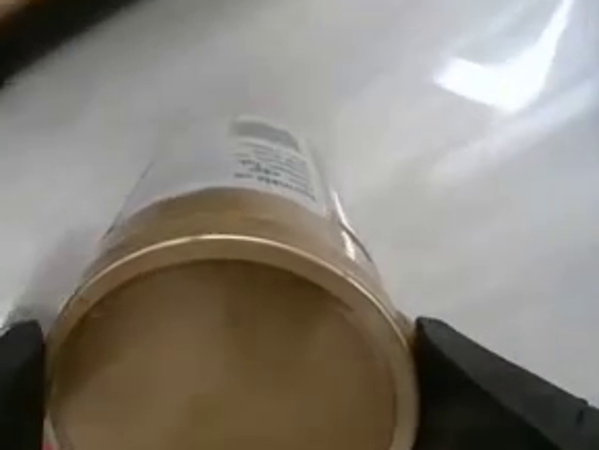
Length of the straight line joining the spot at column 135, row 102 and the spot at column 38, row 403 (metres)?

0.166 m.

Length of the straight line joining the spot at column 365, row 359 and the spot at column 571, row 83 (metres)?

0.193 m.

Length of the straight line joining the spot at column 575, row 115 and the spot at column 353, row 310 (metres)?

0.195 m.

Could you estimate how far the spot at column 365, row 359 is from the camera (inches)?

4.0 in.

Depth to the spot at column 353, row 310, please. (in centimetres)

9.7 cm.

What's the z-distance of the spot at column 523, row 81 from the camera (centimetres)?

25.8 cm.

